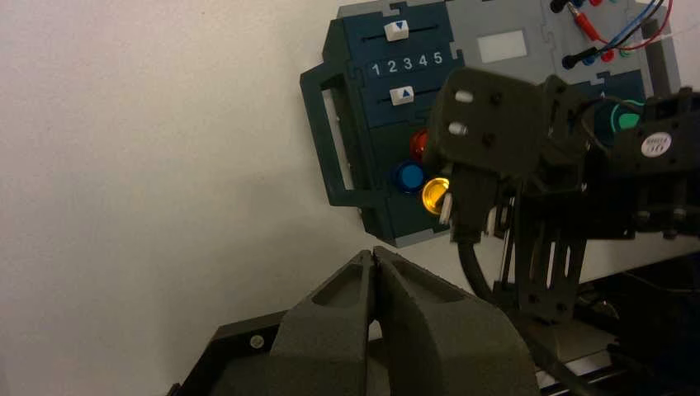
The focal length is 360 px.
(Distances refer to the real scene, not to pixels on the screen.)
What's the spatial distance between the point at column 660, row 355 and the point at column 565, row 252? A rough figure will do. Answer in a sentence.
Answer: The 3D distance between the point at column 660, row 355 and the point at column 565, row 252 comes to 37 cm.
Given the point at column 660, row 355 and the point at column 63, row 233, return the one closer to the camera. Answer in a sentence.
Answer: Of the point at column 660, row 355 and the point at column 63, row 233, the shallower in depth is the point at column 63, row 233.
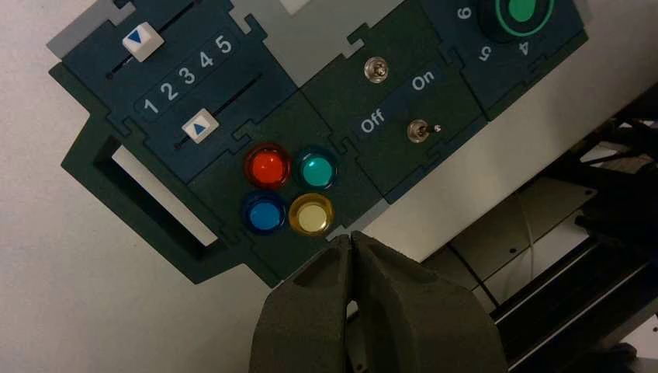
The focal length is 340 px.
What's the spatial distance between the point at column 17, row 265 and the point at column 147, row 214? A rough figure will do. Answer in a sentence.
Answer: The 3D distance between the point at column 17, row 265 and the point at column 147, row 214 comes to 18 cm.
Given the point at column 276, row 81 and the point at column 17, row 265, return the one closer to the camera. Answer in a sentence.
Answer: Of the point at column 276, row 81 and the point at column 17, row 265, the shallower in depth is the point at column 276, row 81.
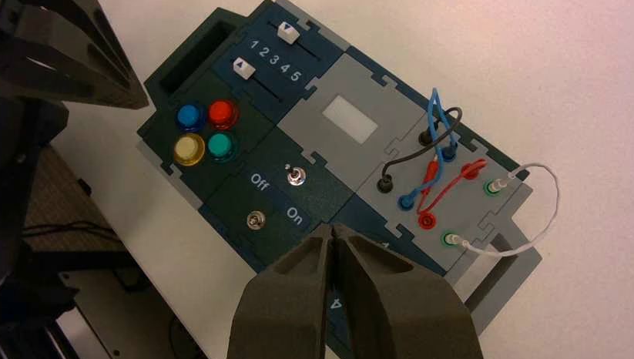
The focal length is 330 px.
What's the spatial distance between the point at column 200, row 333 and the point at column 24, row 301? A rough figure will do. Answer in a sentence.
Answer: The 3D distance between the point at column 200, row 333 and the point at column 24, row 301 comes to 18 cm.
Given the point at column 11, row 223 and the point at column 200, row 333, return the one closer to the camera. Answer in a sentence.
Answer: Of the point at column 11, row 223 and the point at column 200, row 333, the shallower in depth is the point at column 11, row 223.
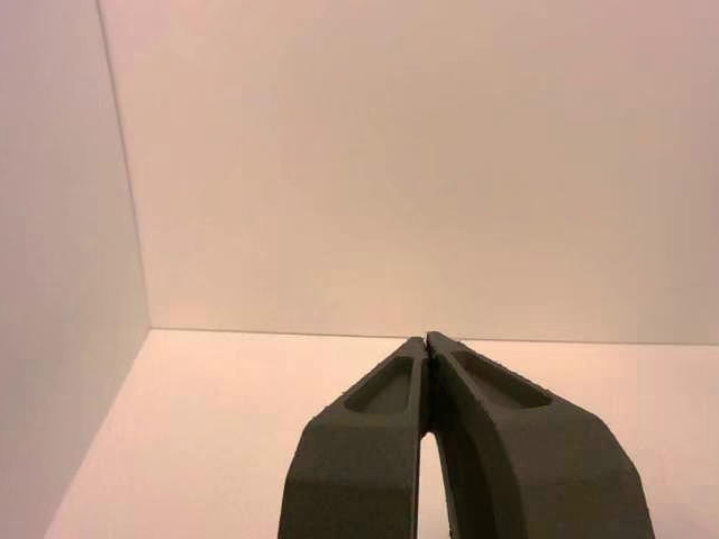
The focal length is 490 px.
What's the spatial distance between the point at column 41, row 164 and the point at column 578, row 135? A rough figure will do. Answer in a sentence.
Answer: The 3D distance between the point at column 41, row 164 and the point at column 578, row 135 comes to 58 cm.
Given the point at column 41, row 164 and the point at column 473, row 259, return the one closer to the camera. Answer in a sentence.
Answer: Of the point at column 41, row 164 and the point at column 473, row 259, the shallower in depth is the point at column 41, row 164.
